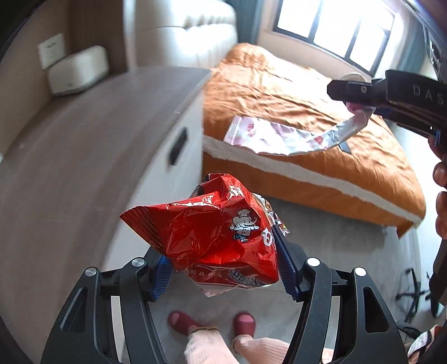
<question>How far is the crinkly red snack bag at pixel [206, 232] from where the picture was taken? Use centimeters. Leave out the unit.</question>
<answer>8.0</answer>
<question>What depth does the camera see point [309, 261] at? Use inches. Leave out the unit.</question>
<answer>2.7</answer>
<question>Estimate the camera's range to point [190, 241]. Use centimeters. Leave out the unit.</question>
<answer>7.8</answer>
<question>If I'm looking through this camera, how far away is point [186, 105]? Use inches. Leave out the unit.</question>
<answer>8.8</answer>
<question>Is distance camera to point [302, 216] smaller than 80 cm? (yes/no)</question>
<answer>no</answer>
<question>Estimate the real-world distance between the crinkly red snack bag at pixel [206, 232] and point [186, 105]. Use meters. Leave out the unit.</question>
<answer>0.203</answer>
